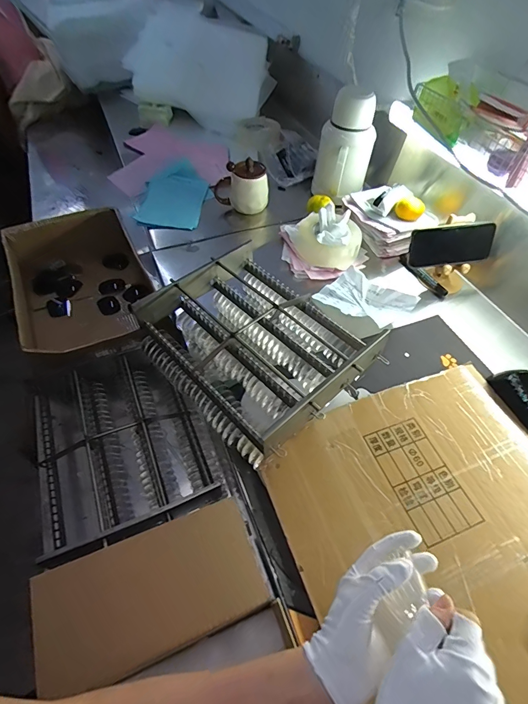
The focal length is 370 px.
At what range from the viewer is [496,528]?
18.70 inches

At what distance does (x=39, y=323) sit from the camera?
0.870 meters

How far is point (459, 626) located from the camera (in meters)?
0.303

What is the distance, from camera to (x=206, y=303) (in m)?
0.679

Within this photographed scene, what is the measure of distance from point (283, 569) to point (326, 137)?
0.917 m

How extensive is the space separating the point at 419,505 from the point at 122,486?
18.07 inches

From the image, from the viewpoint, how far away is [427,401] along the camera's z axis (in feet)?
1.919

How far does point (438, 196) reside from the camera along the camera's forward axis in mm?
876

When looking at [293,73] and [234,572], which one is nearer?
[234,572]

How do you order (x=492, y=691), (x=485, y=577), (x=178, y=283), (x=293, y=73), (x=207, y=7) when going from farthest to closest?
(x=207, y=7) > (x=293, y=73) > (x=178, y=283) > (x=485, y=577) > (x=492, y=691)

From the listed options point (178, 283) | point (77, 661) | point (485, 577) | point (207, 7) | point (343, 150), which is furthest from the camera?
point (207, 7)

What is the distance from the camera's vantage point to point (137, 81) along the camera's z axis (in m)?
1.203

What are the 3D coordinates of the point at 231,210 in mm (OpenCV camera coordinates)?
(-84, -361, 934)

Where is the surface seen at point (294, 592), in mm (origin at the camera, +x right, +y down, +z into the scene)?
(36, 283, 430)

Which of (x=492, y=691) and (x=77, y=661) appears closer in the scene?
(x=492, y=691)

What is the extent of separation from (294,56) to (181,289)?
1.121 m

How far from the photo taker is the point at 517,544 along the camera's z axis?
465mm

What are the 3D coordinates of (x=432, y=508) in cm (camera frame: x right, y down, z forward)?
(22.6, 20.9, 49.0)

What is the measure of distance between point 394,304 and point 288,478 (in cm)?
40.2

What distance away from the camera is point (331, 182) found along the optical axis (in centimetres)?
90.9

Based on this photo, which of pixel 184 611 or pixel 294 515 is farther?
pixel 294 515

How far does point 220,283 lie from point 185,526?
40.1 centimetres

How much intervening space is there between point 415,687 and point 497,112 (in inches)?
29.83
